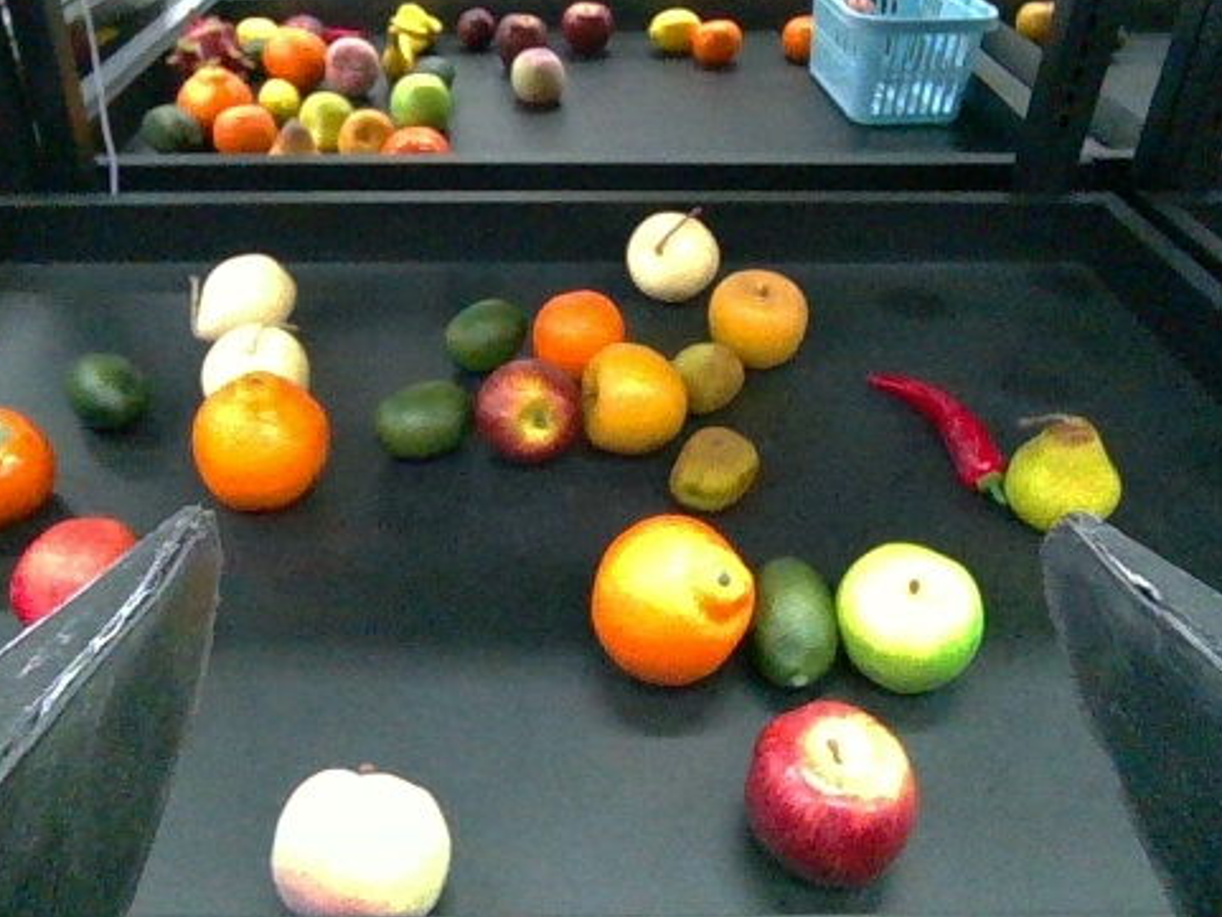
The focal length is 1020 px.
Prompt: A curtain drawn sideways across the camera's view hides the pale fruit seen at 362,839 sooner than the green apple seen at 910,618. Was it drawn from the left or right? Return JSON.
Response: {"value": "left"}

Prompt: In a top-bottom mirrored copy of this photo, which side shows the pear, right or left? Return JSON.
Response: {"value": "right"}

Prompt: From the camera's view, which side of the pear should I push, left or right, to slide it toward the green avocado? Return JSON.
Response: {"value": "right"}

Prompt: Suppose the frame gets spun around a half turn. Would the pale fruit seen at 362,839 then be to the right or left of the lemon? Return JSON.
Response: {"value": "right"}

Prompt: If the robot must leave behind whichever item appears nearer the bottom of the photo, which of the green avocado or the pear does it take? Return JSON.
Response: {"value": "the pear"}

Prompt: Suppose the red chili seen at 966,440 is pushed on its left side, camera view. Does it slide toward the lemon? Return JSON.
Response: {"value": "no"}

